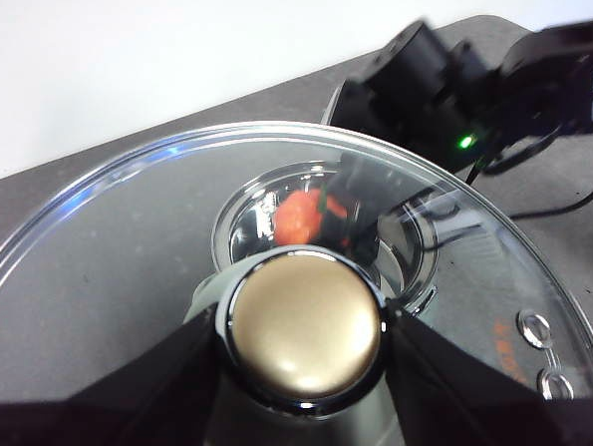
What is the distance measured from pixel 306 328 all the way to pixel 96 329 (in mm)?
124

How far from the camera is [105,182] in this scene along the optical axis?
7.06 inches

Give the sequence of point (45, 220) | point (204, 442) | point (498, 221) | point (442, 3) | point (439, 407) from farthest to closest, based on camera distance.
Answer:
point (442, 3), point (498, 221), point (45, 220), point (204, 442), point (439, 407)

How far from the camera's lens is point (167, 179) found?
0.190m

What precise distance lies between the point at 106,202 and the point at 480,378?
5.94 inches

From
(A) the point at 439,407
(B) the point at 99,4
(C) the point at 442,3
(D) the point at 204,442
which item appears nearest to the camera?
(A) the point at 439,407

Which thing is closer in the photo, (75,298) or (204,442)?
(204,442)

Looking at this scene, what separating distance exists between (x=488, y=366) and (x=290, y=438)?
5.4cm

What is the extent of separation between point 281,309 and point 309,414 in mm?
24

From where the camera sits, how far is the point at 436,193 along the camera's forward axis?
20.6 centimetres

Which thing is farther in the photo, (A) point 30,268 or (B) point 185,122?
(B) point 185,122

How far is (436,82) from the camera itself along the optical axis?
29.4 centimetres

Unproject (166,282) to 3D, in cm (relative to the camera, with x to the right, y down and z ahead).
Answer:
(-5.6, 2.6, 19.8)

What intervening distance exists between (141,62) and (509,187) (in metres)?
0.642

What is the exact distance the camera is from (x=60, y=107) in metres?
0.750

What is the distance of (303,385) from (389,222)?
5.17 inches

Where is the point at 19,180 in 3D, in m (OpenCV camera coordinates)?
(-0.469, -0.073, 0.777)

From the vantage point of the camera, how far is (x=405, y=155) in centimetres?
20.7

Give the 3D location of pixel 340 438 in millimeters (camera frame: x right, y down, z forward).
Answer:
(12, 57, 121)

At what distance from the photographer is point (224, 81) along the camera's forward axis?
0.894m

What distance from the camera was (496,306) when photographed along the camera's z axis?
18.8cm

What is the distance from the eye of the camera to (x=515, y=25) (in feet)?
3.640
